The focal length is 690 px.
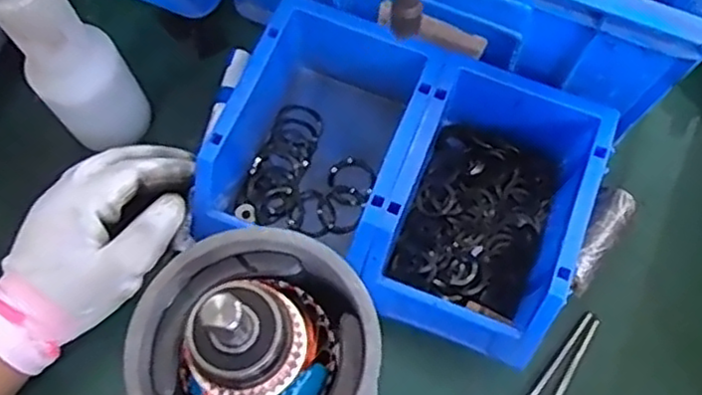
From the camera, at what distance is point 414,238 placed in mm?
433

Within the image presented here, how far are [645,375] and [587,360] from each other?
36 mm

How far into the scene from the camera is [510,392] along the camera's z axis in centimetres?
40.7

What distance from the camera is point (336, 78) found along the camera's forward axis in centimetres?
48.0

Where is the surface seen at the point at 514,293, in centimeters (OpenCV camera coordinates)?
(10.1, 5.9, 42.2)

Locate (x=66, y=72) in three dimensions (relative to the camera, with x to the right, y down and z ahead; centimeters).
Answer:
(-15.9, -7.0, 38.8)

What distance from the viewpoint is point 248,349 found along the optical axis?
18.7 centimetres

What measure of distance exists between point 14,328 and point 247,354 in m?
0.24

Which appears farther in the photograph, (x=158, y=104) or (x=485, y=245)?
(x=158, y=104)

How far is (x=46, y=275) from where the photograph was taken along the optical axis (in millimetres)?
388

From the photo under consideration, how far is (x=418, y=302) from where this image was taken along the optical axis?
0.39 meters

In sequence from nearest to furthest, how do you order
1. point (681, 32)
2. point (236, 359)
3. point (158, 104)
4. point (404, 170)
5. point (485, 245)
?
1. point (236, 359)
2. point (681, 32)
3. point (404, 170)
4. point (485, 245)
5. point (158, 104)

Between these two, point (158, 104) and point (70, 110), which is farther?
point (158, 104)

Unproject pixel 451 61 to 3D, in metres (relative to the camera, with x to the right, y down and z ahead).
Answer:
(0.060, -0.081, 0.405)

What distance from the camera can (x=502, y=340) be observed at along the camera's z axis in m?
0.39

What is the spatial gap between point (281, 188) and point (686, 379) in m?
0.28

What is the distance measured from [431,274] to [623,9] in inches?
7.30

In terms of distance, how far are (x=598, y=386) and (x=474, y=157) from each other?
0.518ft

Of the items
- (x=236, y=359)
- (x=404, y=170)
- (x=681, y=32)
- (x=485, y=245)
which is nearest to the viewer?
(x=236, y=359)

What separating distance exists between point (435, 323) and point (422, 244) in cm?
5.7

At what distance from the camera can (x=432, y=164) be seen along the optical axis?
45.2cm

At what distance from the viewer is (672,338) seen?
1.366 feet
